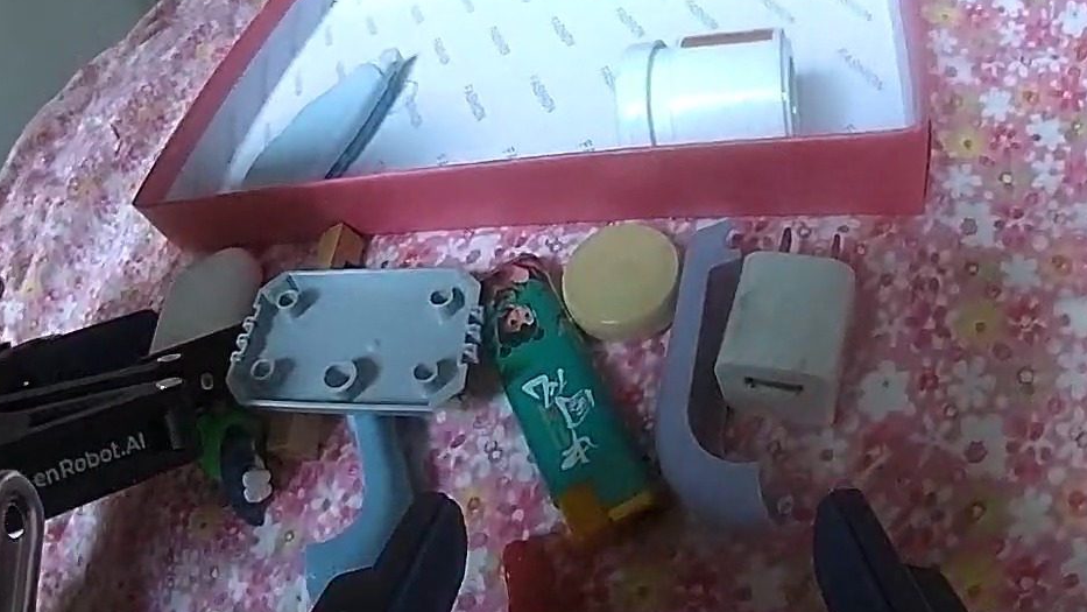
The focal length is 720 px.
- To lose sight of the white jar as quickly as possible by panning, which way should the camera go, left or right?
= left
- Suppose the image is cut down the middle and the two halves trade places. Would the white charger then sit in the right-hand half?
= no
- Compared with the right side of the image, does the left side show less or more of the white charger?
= less
